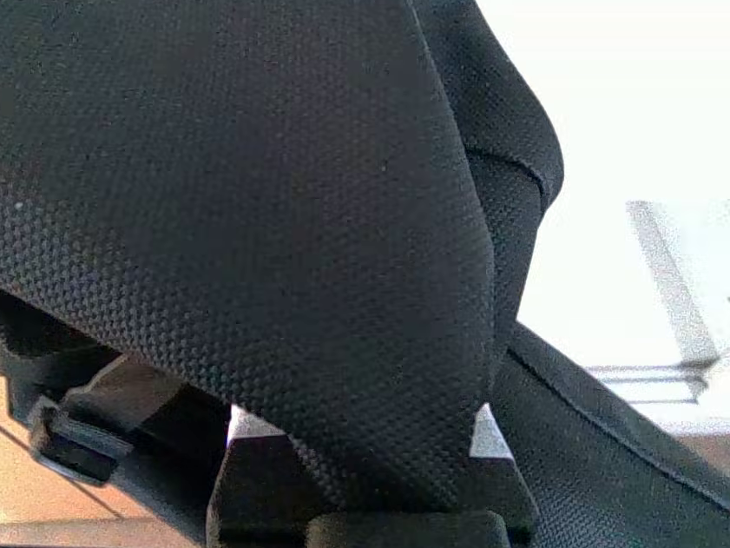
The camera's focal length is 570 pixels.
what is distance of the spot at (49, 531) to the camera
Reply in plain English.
I'd say 77.4 cm.
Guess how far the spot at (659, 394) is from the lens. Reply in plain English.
Estimated at 103.8 cm.
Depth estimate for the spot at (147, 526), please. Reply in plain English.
Approximately 79.3 cm.
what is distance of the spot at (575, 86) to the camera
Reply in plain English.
71.9 cm from the camera.
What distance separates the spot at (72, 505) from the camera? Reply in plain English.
Somewhere near 69.9 cm.
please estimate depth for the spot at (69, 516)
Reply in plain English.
The camera is 72.7 cm from the spot at (69, 516).
